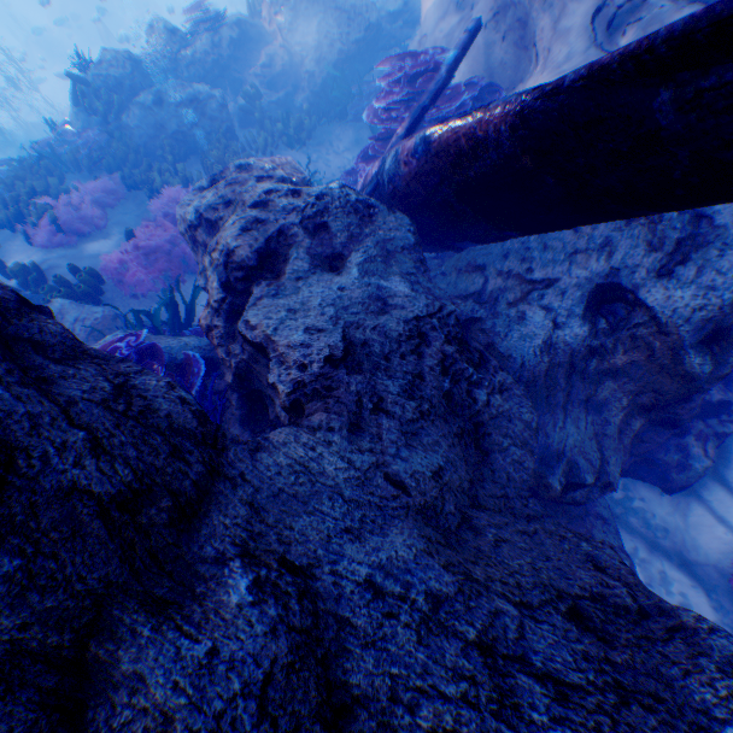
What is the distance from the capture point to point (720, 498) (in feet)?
16.8

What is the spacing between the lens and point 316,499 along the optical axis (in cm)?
209

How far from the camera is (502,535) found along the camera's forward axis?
2.42 m

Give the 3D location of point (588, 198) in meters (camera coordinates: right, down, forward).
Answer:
(1.25, -0.95, 2.17)

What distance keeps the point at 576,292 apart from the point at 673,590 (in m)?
4.13

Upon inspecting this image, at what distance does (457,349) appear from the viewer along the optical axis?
3.11 m

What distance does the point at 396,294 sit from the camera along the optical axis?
3171mm

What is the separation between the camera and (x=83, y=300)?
668 cm

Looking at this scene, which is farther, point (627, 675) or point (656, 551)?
point (656, 551)

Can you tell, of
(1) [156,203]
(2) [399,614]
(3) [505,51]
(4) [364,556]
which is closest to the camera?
(2) [399,614]

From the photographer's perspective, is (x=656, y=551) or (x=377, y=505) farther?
(x=656, y=551)

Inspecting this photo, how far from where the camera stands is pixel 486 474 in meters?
2.91

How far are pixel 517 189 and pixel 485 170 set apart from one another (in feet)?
0.89

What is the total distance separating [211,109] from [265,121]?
1384mm

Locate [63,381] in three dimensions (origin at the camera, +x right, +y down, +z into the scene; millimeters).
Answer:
(-1501, 73, 1898)

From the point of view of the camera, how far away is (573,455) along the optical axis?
3846mm

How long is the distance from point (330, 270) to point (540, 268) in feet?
7.05

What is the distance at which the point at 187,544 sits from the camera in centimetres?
169

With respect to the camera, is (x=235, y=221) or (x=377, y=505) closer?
(x=377, y=505)

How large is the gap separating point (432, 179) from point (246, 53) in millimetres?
12239

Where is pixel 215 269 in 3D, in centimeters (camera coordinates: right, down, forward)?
(-138, -89, 349)

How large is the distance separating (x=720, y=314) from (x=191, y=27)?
15087 mm

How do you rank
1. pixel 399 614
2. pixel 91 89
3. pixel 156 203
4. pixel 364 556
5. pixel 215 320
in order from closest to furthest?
1. pixel 399 614
2. pixel 364 556
3. pixel 215 320
4. pixel 156 203
5. pixel 91 89
